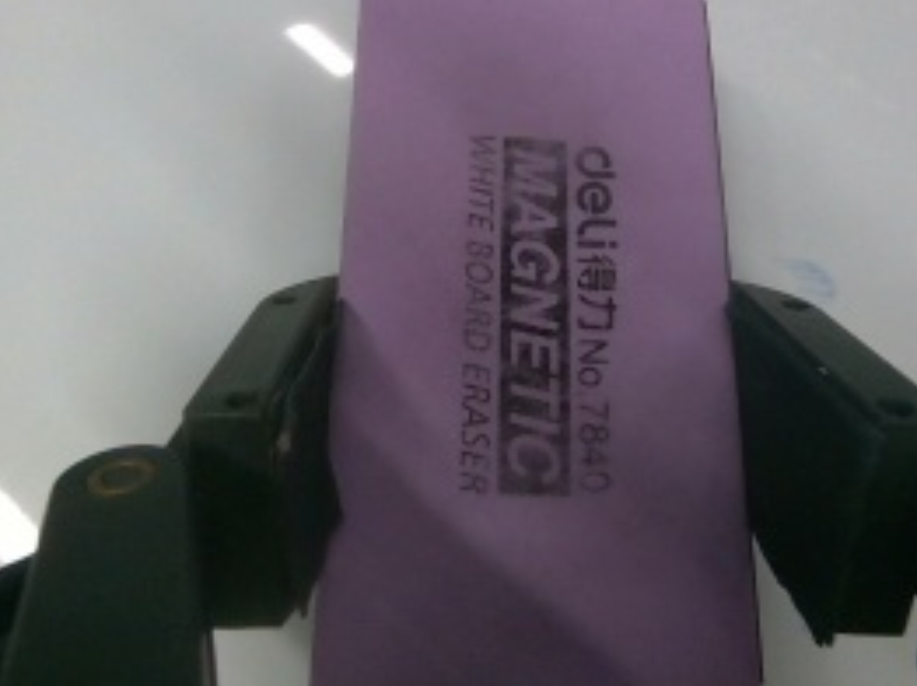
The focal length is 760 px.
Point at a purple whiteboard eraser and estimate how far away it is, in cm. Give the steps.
Location: (533, 596)
Opposite edges: (341, 332), (726, 332)
Apparent span = 726 - 341 = 385 px
Actual span ≈ 4.3 cm
Distance = focal length × actual span / apparent span = 760 × 4.3 / 385 = 8.5 cm
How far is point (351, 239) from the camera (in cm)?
8.8
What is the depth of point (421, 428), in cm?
8.2
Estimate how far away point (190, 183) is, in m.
0.132
